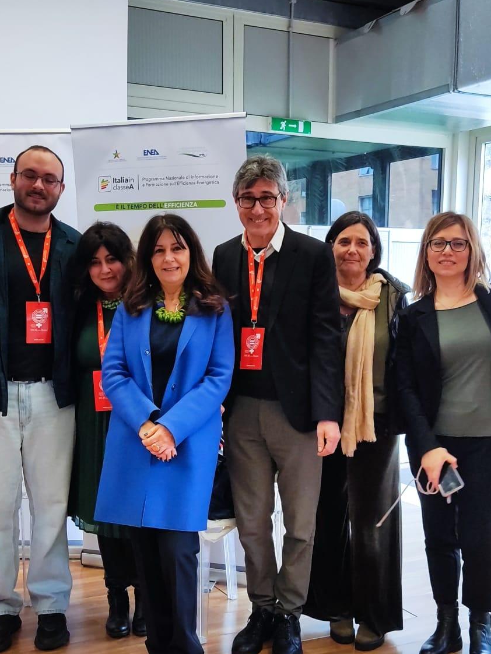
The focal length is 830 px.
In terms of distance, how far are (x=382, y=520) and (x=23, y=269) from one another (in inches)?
60.2

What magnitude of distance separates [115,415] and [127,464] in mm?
168

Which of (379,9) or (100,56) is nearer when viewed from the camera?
(100,56)

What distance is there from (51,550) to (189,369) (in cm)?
94

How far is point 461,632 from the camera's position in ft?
10.3

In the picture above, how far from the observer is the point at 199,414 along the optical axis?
2589 mm

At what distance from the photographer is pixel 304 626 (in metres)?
3.19

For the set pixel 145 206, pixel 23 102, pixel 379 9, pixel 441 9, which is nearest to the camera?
pixel 145 206

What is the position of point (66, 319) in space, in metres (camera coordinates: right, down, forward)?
(-0.64, -0.03, 2.93)

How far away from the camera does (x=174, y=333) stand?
267 centimetres

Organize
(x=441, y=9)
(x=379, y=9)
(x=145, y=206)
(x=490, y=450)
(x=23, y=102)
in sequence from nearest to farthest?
1. (x=490, y=450)
2. (x=145, y=206)
3. (x=23, y=102)
4. (x=441, y=9)
5. (x=379, y=9)

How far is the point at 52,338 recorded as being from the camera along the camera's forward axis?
2908 millimetres

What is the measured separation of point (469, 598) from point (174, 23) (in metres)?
4.30

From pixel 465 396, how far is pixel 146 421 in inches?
41.3

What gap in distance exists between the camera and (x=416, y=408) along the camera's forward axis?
276 cm

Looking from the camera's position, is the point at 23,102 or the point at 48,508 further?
the point at 23,102

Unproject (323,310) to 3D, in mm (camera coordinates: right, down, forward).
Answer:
(257, -51, 2749)

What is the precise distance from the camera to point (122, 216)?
3674 millimetres

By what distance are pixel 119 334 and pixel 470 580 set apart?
145 cm

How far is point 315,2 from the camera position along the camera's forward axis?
617 centimetres

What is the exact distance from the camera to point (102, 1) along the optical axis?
473 cm

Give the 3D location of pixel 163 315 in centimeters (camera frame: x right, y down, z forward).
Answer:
(-27, -4, 268)

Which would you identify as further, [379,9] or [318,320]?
[379,9]
